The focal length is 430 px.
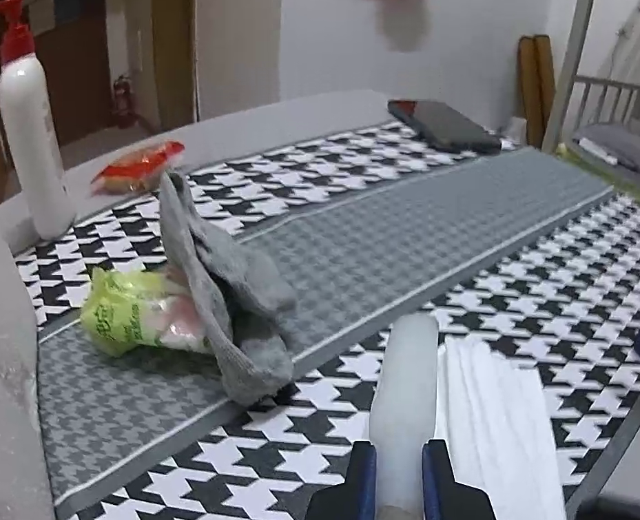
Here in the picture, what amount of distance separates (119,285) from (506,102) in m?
2.30

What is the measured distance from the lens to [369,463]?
0.10m

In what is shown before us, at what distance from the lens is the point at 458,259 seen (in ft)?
0.82

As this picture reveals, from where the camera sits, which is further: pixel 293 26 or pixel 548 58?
pixel 548 58

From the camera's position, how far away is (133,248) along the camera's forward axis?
10.73 inches

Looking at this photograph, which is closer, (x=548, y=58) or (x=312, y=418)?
(x=312, y=418)

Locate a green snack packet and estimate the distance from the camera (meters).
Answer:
(133, 316), 0.173 meters

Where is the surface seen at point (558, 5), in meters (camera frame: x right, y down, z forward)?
(1.192, -1.506, 1.784)

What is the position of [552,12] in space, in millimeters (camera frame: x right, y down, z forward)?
(1177, -1473, 1828)

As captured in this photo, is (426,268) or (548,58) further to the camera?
(548,58)

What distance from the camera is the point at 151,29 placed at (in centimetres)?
230.3

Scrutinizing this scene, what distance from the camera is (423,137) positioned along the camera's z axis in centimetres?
43.2

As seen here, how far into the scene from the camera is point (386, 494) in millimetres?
104

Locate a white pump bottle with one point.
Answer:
(29,133)

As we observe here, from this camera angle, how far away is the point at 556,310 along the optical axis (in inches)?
8.31

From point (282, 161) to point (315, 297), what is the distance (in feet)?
0.64

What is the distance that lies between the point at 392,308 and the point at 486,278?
2.57 inches

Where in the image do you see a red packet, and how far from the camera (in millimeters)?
[140, 171], 334 millimeters

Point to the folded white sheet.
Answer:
[505, 437]

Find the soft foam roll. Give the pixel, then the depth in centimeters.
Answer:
(405, 388), 14.3 centimeters

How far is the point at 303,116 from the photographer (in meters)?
0.49

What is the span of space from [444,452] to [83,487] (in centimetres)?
14.2

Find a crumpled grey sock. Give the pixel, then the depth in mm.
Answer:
[236,292], 167 mm
